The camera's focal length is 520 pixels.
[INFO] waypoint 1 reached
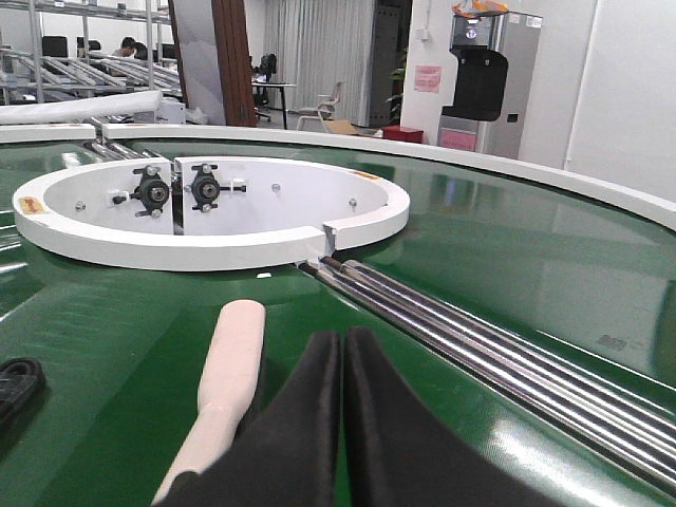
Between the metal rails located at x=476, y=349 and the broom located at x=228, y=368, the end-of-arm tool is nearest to the broom.
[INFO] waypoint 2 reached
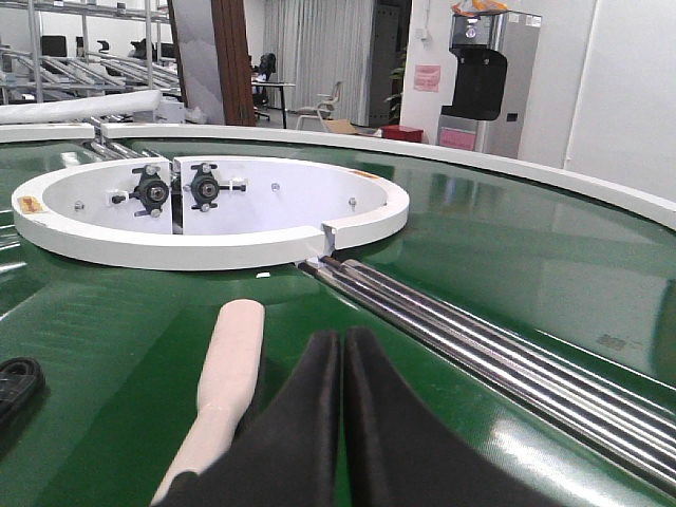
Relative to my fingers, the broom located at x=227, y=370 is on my left.
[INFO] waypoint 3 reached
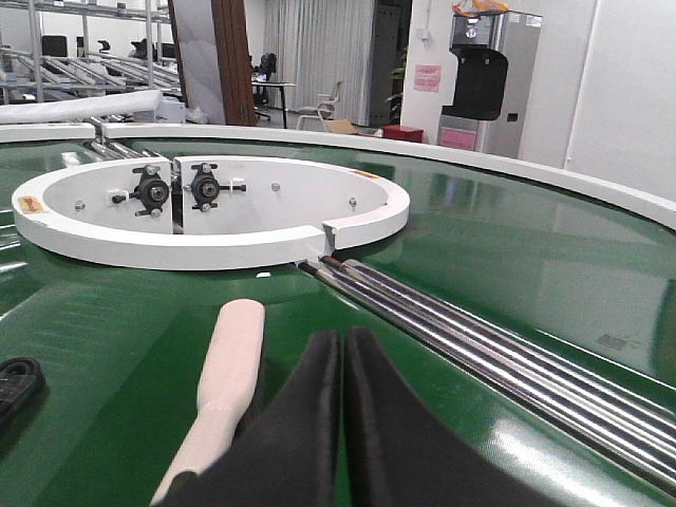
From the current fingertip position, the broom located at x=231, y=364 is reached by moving 7.0 centimeters to the left, 13.6 centimeters down and 19.4 centimeters forward.
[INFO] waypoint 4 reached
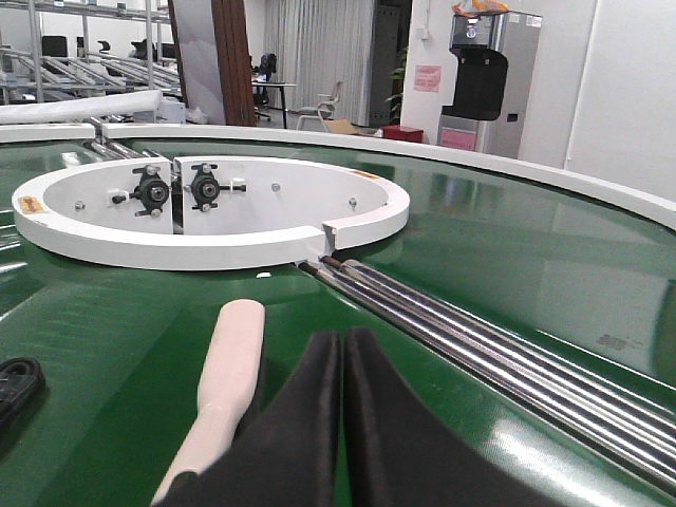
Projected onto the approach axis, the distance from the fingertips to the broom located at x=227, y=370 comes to 18.8 centimeters.
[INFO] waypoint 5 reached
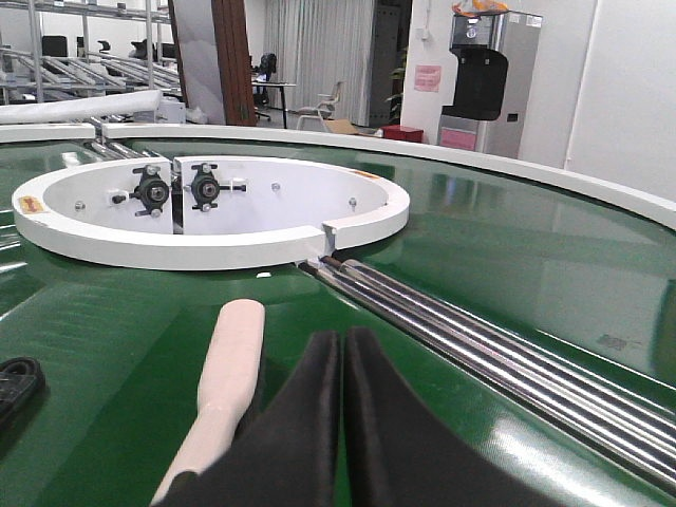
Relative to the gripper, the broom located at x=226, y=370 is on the left.
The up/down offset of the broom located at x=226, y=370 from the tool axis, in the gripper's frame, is 13.6 centimeters down.
